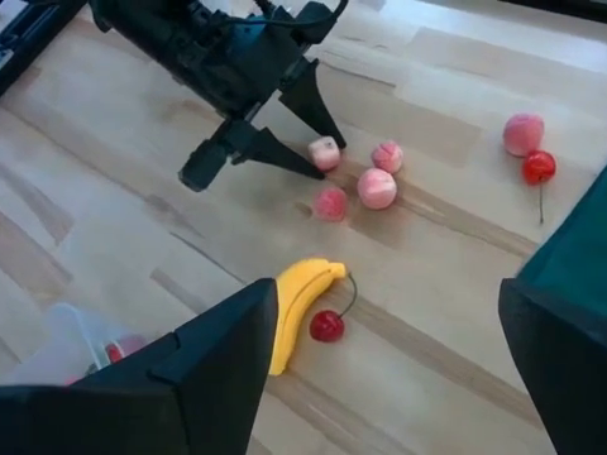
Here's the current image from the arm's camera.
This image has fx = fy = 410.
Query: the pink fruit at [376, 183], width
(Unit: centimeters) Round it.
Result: 3 centimeters
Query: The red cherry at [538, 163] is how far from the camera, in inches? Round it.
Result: 12 inches
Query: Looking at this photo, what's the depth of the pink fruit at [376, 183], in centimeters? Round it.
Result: 33 centimeters
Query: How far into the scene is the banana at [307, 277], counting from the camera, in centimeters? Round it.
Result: 31 centimeters
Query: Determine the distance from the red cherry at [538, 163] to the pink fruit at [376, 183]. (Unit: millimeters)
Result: 124 millimeters
